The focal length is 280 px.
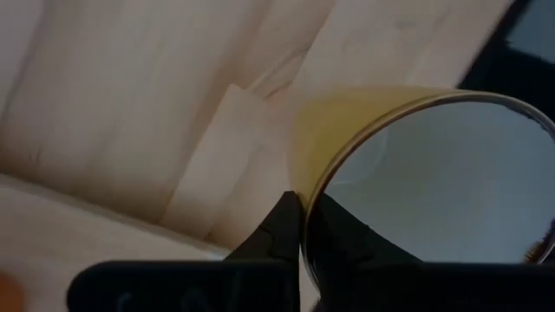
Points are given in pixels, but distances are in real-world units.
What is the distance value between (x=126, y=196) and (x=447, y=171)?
246mm

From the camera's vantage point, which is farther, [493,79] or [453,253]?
[493,79]

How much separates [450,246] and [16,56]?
0.305 meters

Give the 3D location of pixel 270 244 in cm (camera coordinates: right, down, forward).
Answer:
(-0.2, 2.0, 6.4)

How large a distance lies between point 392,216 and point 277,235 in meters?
0.091

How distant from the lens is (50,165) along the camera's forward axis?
22.6cm

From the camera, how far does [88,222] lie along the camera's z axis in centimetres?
20.3

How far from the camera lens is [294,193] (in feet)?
0.338

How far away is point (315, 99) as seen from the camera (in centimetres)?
25.8

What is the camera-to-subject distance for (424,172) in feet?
0.441

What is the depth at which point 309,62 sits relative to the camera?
0.250m

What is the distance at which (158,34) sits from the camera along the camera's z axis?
0.217 m

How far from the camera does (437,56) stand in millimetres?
278

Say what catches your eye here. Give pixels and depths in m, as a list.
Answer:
- pale yellowish-white ceramic mug (416, 165): 0.134 m

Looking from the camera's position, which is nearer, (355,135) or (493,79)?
(355,135)

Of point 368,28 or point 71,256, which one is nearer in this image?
point 71,256

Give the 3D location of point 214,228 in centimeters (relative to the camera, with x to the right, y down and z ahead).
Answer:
(-6.4, 6.9, 27.5)

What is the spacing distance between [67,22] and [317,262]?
24.2 cm
